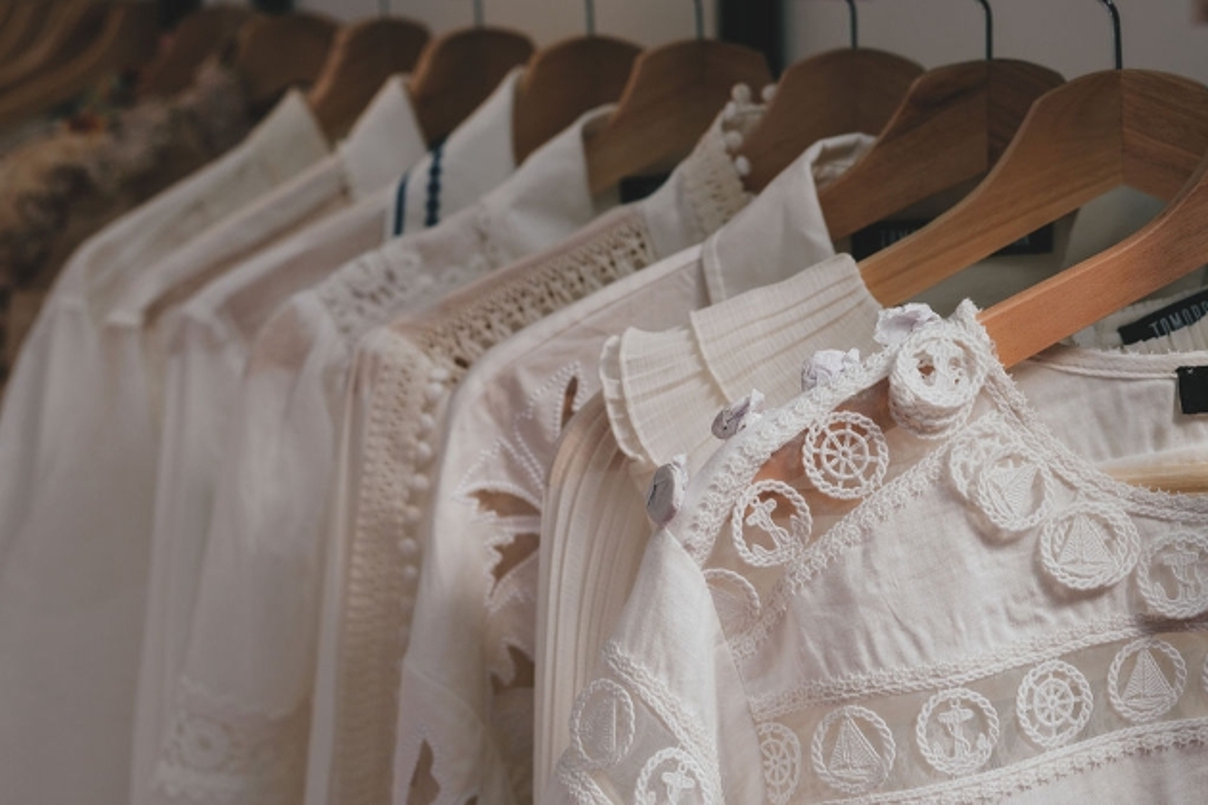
From where the picture was taken, the wooden hanger at (463,75) is about 179cm away.
The camera is separated from the embroidered detail at (934,380) by 113cm.
A string stretched from the wooden hanger at (463,75) to the embroidered detail at (934,380) would measure 76cm.
The straight-line distance between pixel (292,58) and pixel (231,357) is 47cm.
